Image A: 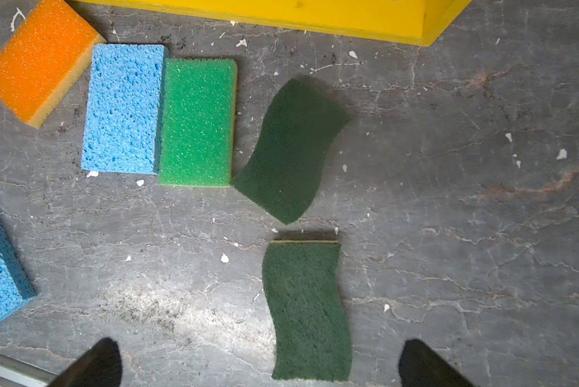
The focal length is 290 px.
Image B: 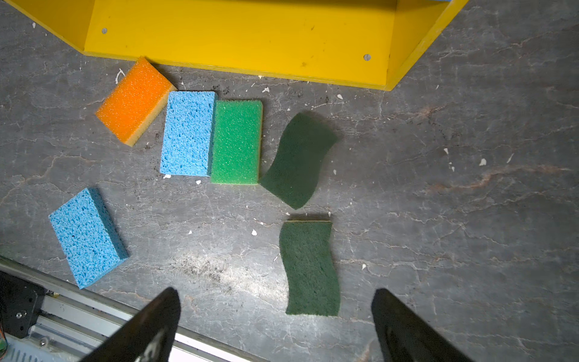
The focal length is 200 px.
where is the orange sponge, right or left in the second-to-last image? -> left
